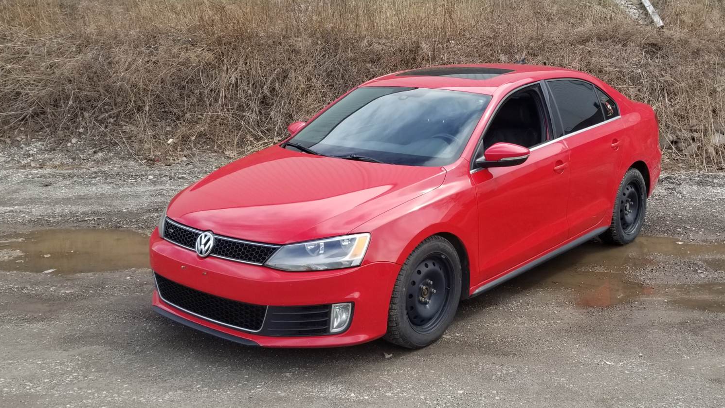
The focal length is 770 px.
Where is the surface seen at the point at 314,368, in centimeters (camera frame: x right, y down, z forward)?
(-27, 93, 438)

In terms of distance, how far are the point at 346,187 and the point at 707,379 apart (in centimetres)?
228

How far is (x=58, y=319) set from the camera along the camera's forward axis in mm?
5147

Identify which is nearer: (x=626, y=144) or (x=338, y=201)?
(x=338, y=201)

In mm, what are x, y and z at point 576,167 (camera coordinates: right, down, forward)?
(1570, -269, 5553)

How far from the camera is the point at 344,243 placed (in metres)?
4.14

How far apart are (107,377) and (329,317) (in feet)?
4.19

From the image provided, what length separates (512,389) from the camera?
4.05 m

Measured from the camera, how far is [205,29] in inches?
449

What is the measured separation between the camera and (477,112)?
5.13 metres

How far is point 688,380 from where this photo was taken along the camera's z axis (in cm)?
410

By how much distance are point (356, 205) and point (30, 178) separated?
615 centimetres

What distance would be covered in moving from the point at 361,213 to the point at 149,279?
2.33m

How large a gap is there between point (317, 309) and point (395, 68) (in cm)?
764

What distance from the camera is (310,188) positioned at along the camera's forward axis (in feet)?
15.0

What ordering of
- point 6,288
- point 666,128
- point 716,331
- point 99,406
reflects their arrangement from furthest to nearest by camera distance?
point 666,128 → point 6,288 → point 716,331 → point 99,406

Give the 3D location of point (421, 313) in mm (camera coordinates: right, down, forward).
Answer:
(347, 648, 4526)

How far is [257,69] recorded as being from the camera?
35.7 ft

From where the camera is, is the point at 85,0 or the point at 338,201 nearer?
the point at 338,201

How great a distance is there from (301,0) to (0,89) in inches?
175

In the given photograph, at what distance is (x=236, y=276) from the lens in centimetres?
415

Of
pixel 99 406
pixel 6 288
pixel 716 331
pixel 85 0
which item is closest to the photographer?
pixel 99 406

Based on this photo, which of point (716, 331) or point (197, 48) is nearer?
point (716, 331)
